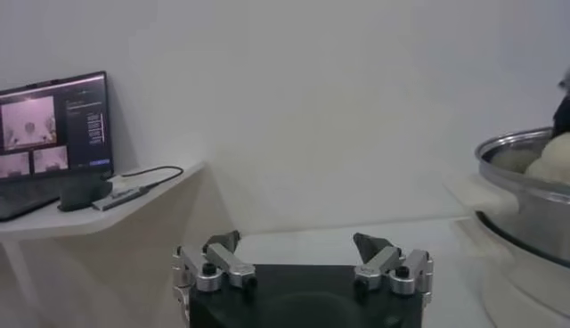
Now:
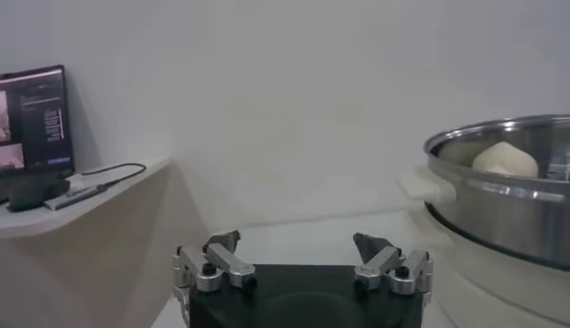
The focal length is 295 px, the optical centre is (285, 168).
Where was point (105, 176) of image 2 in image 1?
[144, 178]
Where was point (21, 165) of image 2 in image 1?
[65, 166]
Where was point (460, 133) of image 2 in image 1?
[513, 139]
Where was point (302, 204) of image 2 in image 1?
[334, 209]
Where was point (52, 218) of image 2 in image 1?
[100, 219]
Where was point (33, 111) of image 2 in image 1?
[77, 115]
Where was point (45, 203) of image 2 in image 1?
[93, 204]
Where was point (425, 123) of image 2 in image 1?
[465, 128]
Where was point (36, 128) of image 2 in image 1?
[79, 131]
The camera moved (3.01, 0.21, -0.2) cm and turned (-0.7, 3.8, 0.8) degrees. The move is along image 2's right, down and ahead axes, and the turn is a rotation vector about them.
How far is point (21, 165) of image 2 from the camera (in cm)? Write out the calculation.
Same point in image 1: (65, 166)
Lens distortion: small
With the camera's turn undone = (65, 166) rotated by (0.7, -3.8, -0.8) degrees = (33, 166)
Disparity in x = 33 - 21 = 12 px
Pixels from centre = 33 - 285 = -252 px
Depth = (focal length · move right - pixels from centre · move ahead) / disparity = (295 · 3.01 - (-252) · (-0.2)) / 12 = (887.95 - 50.4) / 12 = 837.55 / 12 = 69.8 cm
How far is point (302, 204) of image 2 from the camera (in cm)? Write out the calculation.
Same point in image 1: (334, 209)
Lens distortion: small
With the camera's turn undone = (334, 209) rotated by (0.7, -3.8, -0.8) degrees = (315, 204)
Disparity in x = 315 - 302 = 13 px
Pixels from centre = 315 - 285 = 30 px
Depth = (focal length · move right - pixels from centre · move ahead) / disparity = (295 · 3.01 - 30 · (-0.2)) / 13 = (887.95 - (-6)) / 13 = 893.95 / 13 = 68.8 cm
